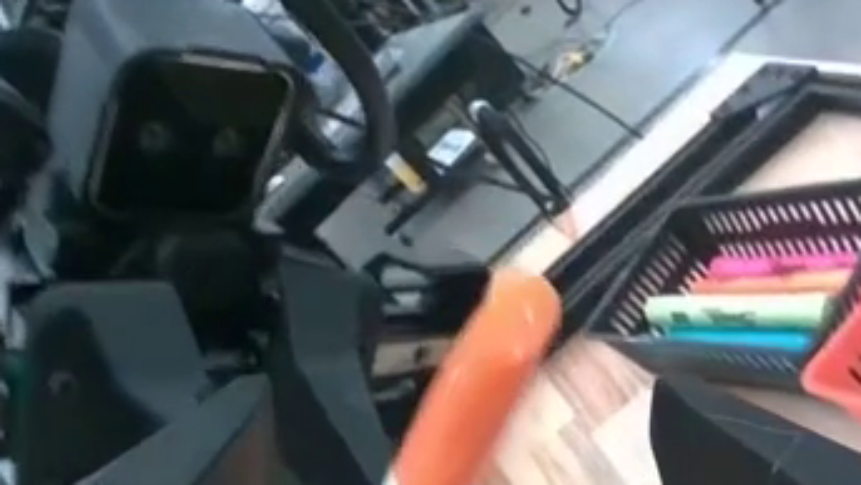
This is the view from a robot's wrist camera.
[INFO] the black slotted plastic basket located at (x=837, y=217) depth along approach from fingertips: 30.5 centimeters
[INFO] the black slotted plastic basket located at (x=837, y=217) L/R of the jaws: right
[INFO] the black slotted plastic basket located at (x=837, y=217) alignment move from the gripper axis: 22.3 centimeters to the right / 7.1 centimeters down
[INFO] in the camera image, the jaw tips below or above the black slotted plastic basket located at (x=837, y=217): below
